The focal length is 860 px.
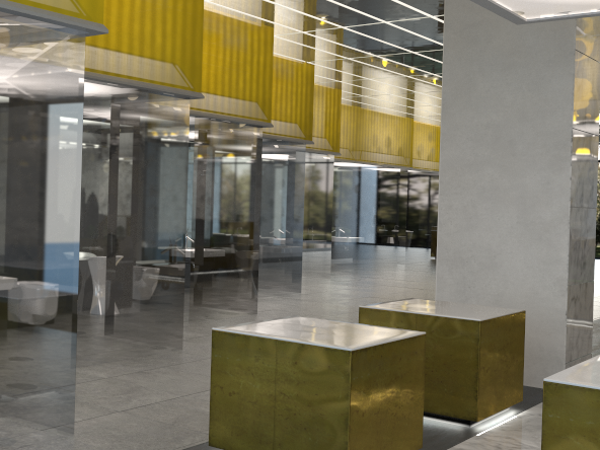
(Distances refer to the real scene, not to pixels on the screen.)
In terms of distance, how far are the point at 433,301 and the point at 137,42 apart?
5.09m

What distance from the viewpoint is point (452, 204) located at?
13.3 m

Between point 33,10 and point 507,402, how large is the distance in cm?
683

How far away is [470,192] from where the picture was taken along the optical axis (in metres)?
13.2

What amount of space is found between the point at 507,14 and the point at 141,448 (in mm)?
5324

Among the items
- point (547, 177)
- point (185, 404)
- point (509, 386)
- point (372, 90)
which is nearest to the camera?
point (185, 404)

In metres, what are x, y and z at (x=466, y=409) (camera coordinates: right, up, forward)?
(1.61, -1.91, 10.00)

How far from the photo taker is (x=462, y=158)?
13197 millimetres

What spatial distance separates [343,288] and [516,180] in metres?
13.0

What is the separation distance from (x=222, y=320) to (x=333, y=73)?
10.2 m

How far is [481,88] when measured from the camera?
1307cm

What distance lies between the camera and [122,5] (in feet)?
38.2

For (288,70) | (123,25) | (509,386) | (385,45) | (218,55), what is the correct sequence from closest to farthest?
(509,386) < (123,25) < (218,55) < (385,45) < (288,70)

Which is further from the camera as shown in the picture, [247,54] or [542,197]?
[247,54]

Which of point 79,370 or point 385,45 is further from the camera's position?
point 385,45

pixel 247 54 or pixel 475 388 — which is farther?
pixel 247 54

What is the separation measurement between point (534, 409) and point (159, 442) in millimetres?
4963

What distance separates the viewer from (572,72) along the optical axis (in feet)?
41.3

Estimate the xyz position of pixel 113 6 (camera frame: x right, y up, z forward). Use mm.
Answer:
(-2420, 2953, 11467)

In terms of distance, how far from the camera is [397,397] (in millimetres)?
8126

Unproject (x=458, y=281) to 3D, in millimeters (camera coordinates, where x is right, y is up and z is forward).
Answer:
(2055, -766, 13242)

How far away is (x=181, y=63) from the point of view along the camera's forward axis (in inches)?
509

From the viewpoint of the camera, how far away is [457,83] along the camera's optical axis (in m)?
13.2
